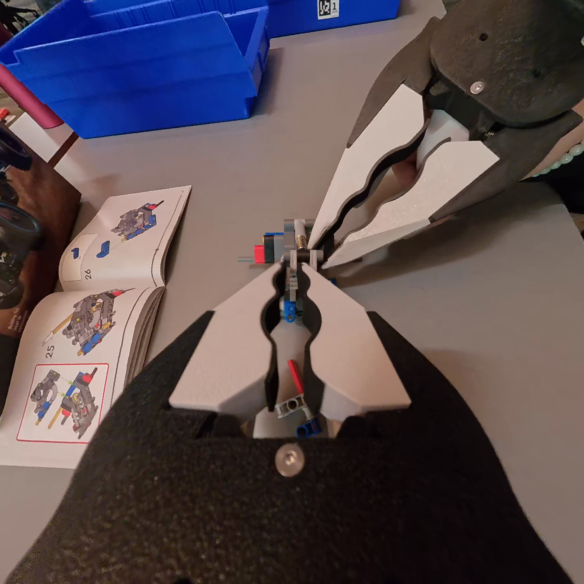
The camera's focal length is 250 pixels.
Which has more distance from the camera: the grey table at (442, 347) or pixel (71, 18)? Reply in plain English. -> Pixel (71, 18) is deeper.
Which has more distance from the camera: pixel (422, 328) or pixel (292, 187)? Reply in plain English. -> Pixel (292, 187) is deeper.
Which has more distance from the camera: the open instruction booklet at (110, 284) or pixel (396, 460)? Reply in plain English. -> The open instruction booklet at (110, 284) is deeper.
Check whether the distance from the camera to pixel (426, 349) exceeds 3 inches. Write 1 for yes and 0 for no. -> 1
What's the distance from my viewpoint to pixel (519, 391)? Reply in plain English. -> About 5.8 inches.
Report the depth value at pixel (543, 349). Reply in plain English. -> Estimated at 6.1 inches.
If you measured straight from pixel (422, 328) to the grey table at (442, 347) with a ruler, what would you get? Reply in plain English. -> About 0.7 inches.
